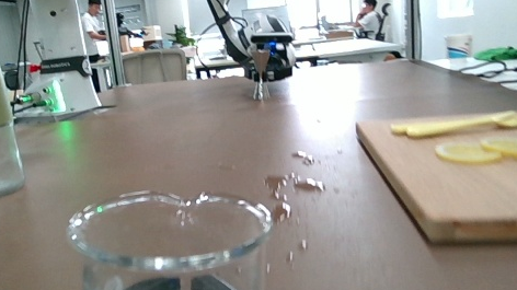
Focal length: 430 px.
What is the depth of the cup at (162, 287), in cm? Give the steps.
Actual span ≈ 4.9 cm
Edge pixels: (83, 287), (263, 287)
Span in pixels = 263 - 83 = 180 px
Distance from the camera = focal length · actual span / span in pixels = 430 · 4.9 / 180 = 11.7 cm
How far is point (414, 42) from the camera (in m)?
1.536
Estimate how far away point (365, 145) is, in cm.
53.5
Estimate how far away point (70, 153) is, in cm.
67.6
